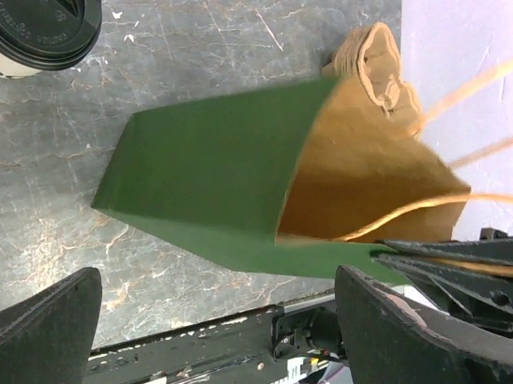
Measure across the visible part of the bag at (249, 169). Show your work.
True size ≈ 32.5 cm
Opposite edges: (111, 159), (469, 187)
Size in pixels = sqrt((469 - 111)^2 + (187 - 159)^2) = 359 px
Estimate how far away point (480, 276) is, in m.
0.25
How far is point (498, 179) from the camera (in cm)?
71.7
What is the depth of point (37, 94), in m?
0.38
